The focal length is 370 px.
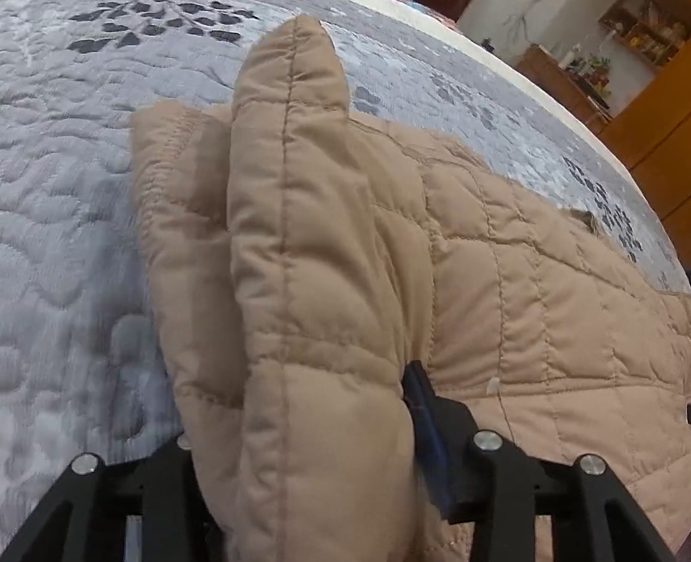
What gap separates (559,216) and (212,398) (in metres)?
0.194

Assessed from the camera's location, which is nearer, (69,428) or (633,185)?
(69,428)

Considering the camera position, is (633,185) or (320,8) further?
(633,185)

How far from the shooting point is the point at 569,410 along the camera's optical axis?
0.124 m

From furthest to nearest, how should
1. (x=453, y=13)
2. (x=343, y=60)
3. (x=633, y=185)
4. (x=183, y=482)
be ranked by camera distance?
1. (x=453, y=13)
2. (x=633, y=185)
3. (x=343, y=60)
4. (x=183, y=482)

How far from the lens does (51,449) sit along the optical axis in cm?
7.4

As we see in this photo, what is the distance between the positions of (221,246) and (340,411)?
53mm

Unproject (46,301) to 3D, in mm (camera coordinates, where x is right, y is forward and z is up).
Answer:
(-101, 93, -7)

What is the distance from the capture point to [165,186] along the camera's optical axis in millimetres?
98

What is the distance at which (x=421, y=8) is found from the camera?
1.219 m

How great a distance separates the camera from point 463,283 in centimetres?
13.0

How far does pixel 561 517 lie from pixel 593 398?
3.62 inches

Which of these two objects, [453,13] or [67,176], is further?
[453,13]

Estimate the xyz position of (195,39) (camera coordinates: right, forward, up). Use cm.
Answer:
(-10.6, 20.6, 17.4)

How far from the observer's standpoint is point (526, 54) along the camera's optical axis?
2340mm

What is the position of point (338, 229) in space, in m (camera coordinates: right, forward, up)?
(-0.001, 0.077, 0.011)

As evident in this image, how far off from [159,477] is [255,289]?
0.046 meters

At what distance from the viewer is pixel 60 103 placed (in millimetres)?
131

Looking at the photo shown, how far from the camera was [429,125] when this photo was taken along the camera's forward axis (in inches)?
10.76

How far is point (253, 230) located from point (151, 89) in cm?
15.7

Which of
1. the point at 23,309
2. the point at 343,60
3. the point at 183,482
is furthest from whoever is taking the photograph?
the point at 343,60

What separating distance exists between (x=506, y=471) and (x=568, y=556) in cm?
2.5

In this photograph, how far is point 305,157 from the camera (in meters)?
0.079
